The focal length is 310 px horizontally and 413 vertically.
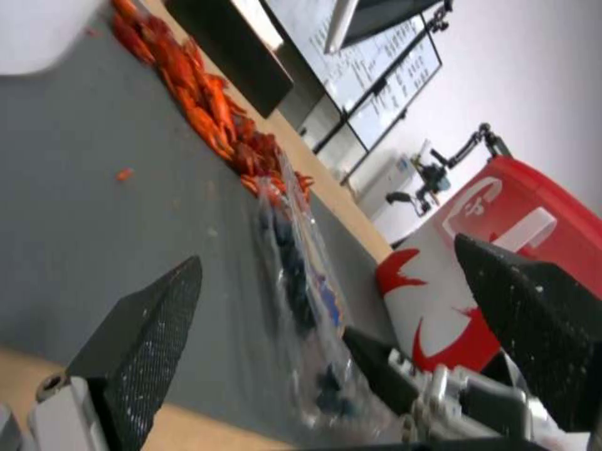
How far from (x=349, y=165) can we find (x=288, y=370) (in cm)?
297.2

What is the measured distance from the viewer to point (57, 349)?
0.424 ft

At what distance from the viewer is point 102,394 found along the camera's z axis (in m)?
0.06

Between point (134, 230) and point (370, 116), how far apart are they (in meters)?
2.83

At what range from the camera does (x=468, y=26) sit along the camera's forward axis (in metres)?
2.55

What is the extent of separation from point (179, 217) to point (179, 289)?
0.494 ft

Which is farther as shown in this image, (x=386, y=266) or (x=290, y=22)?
(x=290, y=22)

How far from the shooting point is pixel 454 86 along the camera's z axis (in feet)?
9.07

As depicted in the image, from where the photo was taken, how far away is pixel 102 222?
0.592ft

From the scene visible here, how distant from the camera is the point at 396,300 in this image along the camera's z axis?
1.806ft

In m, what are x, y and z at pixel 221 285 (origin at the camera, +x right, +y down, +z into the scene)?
(-0.058, 0.033, 0.235)

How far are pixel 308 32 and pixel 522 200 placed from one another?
2.29 metres

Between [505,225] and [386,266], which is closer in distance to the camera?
[505,225]

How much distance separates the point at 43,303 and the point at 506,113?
3.64 m

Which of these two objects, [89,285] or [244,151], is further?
[244,151]

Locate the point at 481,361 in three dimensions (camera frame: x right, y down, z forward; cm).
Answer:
(24.3, 13.0, 39.3)

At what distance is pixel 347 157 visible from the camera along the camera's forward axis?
10.078 ft

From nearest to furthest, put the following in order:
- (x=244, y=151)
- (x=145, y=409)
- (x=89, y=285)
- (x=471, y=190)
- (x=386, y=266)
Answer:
1. (x=145, y=409)
2. (x=89, y=285)
3. (x=244, y=151)
4. (x=471, y=190)
5. (x=386, y=266)

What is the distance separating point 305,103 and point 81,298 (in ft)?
9.32

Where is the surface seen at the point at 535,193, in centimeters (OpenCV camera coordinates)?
(33.2, -3.7, 41.2)

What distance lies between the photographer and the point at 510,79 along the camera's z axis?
2775 mm

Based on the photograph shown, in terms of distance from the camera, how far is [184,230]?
235mm

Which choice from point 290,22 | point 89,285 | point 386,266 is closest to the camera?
point 89,285
